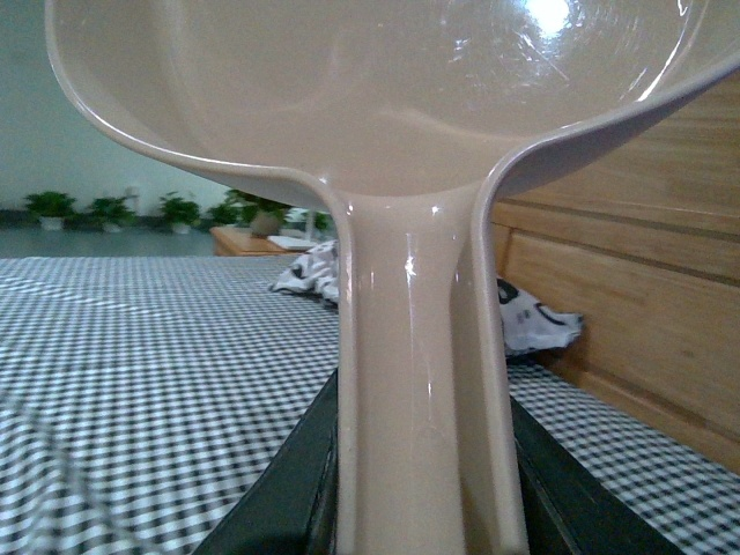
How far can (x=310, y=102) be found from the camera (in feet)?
0.561

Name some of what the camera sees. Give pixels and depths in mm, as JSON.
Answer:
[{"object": "beige plastic dustpan", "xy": [393, 104], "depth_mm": 165}]

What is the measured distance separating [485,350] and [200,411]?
2.002 feet

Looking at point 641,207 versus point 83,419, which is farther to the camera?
point 641,207

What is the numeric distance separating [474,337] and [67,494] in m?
0.518

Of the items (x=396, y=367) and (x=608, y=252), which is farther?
(x=608, y=252)

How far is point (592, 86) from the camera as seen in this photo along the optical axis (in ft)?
0.500

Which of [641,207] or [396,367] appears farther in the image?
[641,207]

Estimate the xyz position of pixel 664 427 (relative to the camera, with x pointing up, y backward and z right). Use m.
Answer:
(-0.216, -0.691, 0.445)

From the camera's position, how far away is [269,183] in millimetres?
96

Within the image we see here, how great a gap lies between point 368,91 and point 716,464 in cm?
72.2

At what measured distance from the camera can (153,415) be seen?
59.1cm

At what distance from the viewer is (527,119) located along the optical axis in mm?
155

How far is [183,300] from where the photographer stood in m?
1.064

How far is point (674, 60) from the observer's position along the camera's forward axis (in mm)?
142

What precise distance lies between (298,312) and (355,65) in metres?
0.911

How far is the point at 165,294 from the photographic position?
1.089 meters

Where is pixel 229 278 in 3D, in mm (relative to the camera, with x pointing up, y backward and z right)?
(17, -1286, -391)
